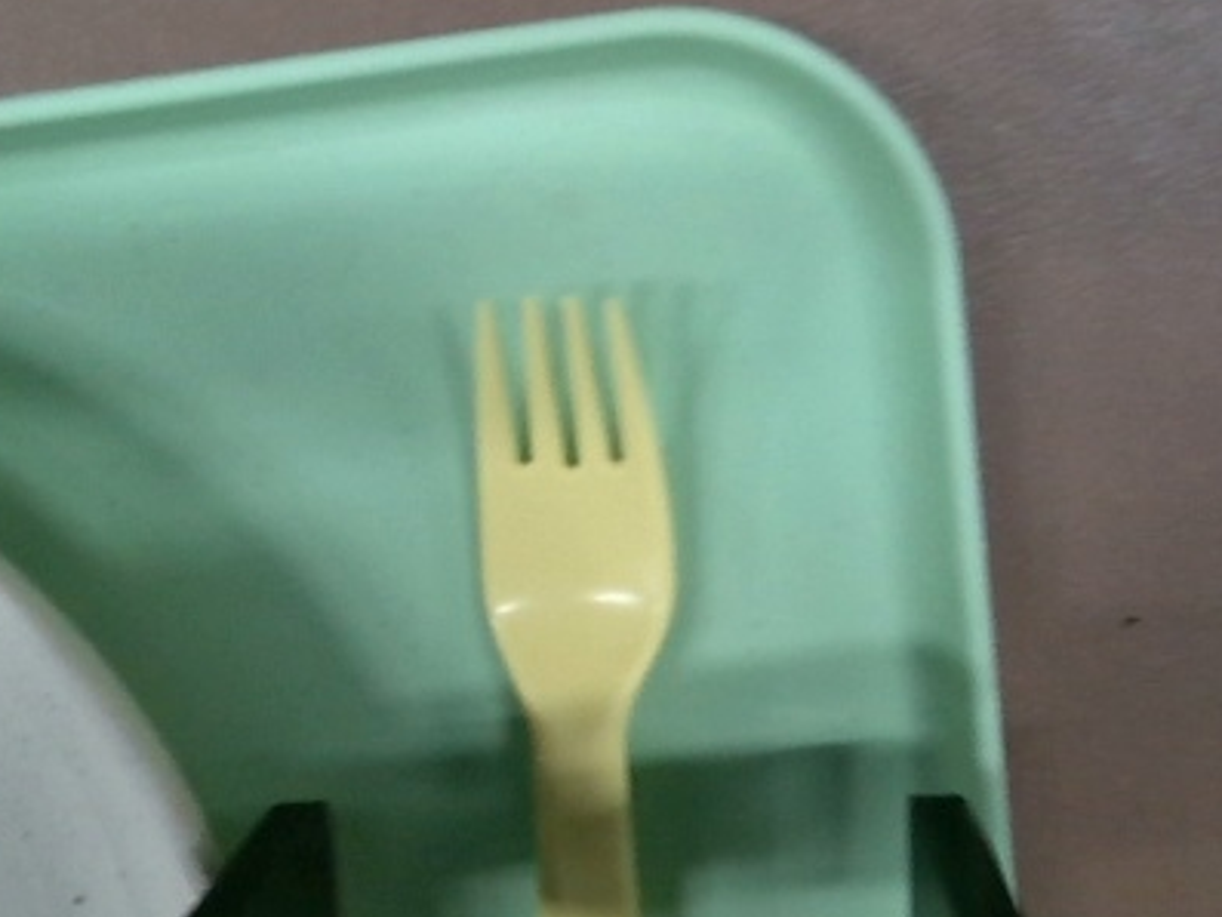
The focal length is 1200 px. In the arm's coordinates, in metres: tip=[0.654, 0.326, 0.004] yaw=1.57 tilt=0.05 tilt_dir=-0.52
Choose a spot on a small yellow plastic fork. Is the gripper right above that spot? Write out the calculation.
Small yellow plastic fork: at (567, 583)
Going straight down, the gripper lands at: (621, 835)
Offset right in the image ~ -0.006 m
Offset up in the image ~ 0.038 m
Image right, in the arm's axes = (cos(yaw), sin(yaw)) = (cos(1.57), sin(1.57)) = (0.001, 1.000)
Image up, in the arm's axes = (-sin(yaw), cos(yaw)) = (-1.000, 0.001)
Move = offset right * image right + offset up * image up = -0.006 * (0.001, 1.000) + 0.038 * (-1.000, 0.001) = (-0.038, -0.006) m
Goal = tip + move = (0.654, 0.326) + (-0.038, -0.006) = (0.616, 0.320) m
Distance to move = sqrt((-0.038)**2 + (-0.006)**2) = 0.038 m
Lined up (within 0.02 m)? 0.038 >= 0.02, so no
